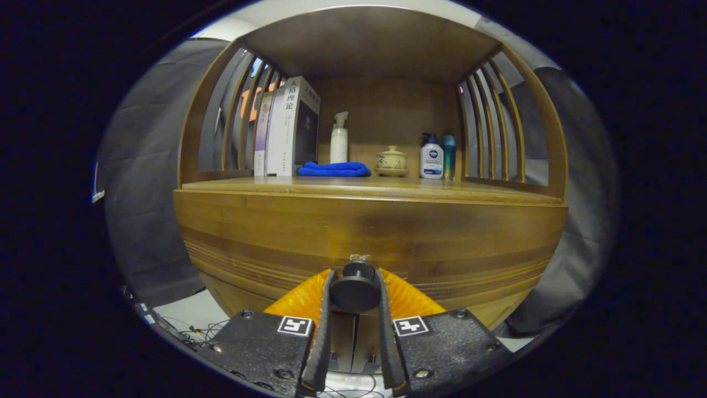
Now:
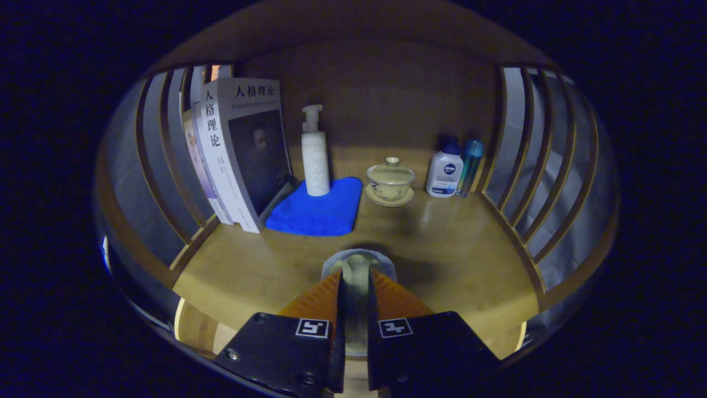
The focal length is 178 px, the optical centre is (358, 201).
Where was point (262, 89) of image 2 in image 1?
[314, 97]
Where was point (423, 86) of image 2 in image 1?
[410, 106]
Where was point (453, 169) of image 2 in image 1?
[436, 154]
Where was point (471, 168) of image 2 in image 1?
[451, 159]
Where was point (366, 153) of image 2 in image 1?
[373, 148]
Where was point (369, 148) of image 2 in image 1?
[375, 145]
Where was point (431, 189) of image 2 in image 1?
[423, 171]
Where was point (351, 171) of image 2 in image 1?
[362, 161]
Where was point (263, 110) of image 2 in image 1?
[312, 109]
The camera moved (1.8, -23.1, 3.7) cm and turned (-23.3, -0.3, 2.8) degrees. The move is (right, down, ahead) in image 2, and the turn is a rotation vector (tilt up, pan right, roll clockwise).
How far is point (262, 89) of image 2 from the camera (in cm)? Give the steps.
In image 1: (314, 97)
Lens distortion: too large to triangulate
Estimated depth ~ 19.3 cm
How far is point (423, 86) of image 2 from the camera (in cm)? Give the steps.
In image 1: (410, 106)
Lens distortion: too large to triangulate
Estimated depth ~ 22.7 cm
